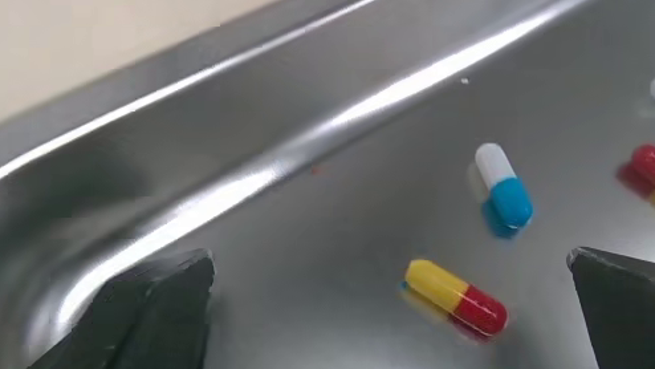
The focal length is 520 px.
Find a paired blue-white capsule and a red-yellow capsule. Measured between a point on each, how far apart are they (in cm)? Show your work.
Paired blue-white capsule: at (508, 194), depth ≈ 12.1 cm
Red-yellow capsule: at (440, 287), depth ≈ 11.0 cm
Difference across the image ≈ 2.7 cm
Depth difference = 12.1 − 11.0 = 1.1 cm
Total distance = √(difference across the image² + depth difference²) = √(2.7² + 1.1²) = 2.9 cm
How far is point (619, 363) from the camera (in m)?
0.084
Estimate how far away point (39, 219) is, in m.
0.099
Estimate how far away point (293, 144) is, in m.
0.127
